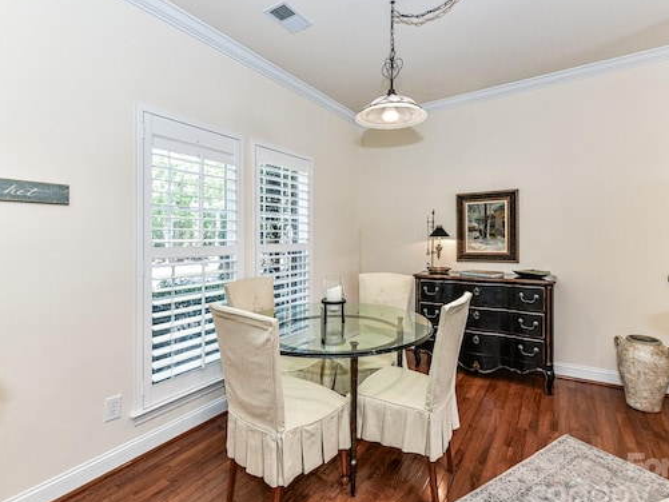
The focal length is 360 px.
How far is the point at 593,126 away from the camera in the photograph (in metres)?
3.33

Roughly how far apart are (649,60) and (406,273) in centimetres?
296

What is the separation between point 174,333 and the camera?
2.47m

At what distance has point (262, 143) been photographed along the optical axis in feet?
10.4

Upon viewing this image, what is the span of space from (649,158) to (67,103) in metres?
4.34

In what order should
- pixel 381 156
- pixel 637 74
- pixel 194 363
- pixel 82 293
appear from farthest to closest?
pixel 381 156, pixel 637 74, pixel 194 363, pixel 82 293

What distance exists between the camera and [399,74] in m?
3.41

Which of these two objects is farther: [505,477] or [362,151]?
[362,151]

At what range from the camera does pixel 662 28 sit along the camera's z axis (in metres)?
2.71

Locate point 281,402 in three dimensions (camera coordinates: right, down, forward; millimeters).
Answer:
(-240, 685, 1651)

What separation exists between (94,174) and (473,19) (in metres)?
2.72

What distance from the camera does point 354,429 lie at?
201 cm

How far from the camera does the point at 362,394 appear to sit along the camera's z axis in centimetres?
205

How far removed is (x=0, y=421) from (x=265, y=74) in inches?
116

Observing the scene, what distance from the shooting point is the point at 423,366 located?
12.5 ft

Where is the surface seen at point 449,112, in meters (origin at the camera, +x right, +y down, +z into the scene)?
(1.31, -1.57, 4.07)

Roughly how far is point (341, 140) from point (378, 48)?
143 centimetres

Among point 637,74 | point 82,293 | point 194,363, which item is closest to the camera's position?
point 82,293

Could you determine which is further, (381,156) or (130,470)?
(381,156)

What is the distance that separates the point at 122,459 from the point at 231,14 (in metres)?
2.99

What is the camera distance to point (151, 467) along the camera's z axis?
7.28 ft

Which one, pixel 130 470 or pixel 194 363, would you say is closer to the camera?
pixel 130 470

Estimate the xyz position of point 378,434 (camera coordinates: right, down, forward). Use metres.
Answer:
(0.24, 1.01, 2.00)
